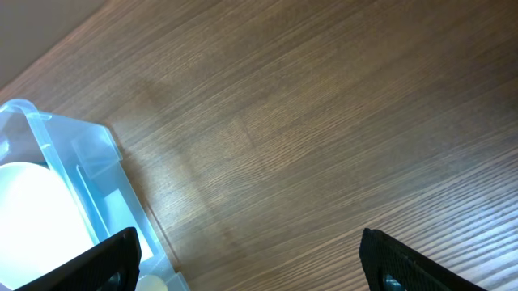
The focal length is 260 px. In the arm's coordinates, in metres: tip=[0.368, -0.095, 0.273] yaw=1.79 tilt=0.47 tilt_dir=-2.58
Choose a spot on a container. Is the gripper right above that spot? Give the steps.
Container: at (60, 142)
Spot straight below the gripper: (291, 171)
Error right in the image: about -0.278 m
Error up in the image: about 0.039 m
Image right, in the arm's axes = (cos(yaw), sin(yaw)) = (cos(1.79), sin(1.79)) = (-0.217, 0.976)
Image up, in the arm's axes = (-sin(yaw), cos(yaw)) = (-0.976, -0.217)
Move = error right * image right + error up * image up = -0.278 * (-0.217, 0.976) + 0.039 * (-0.976, -0.217) = (0.022, -0.280) m
Target = tip + move = (0.368, -0.095) + (0.022, -0.280) = (0.390, -0.375) m
Length of the move = sqrt(0.022^2 + (-0.280)^2) = 0.281 m
Lined up (within 0.02 m)? 0.281 >= 0.02, so no
